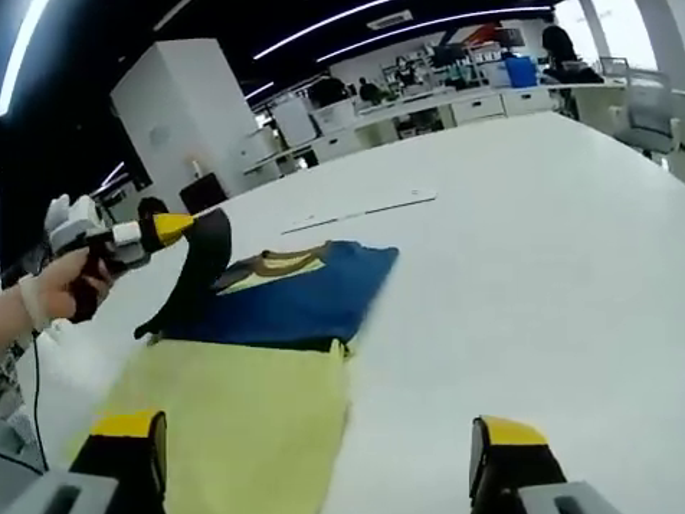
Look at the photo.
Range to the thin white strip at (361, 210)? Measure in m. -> ~0.513 m
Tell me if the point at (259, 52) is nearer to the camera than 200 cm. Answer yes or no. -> no
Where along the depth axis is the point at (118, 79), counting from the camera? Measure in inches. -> ~88.0 in
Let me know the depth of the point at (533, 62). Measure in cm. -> ~158.9 cm
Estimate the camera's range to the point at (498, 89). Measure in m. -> ~1.848 m
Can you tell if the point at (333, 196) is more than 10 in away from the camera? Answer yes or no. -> yes
